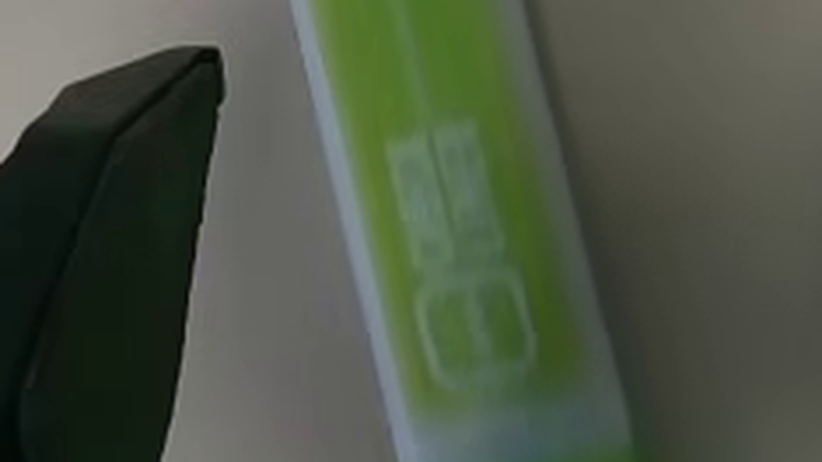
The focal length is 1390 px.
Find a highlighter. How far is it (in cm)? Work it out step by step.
Position in the image: (445, 173)
Opposite edges: (346, 244), (567, 189)
Apparent size = sqrt((567 - 346)**2 + (244 - 189)**2) = 228 px
Actual size ~ 2.5 cm
Distance = focal length * actual size / apparent size = 1390 * 2.5 / 228 = 15.2 cm
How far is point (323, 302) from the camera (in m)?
0.160
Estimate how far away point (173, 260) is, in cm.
11.3
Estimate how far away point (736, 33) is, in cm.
16.0
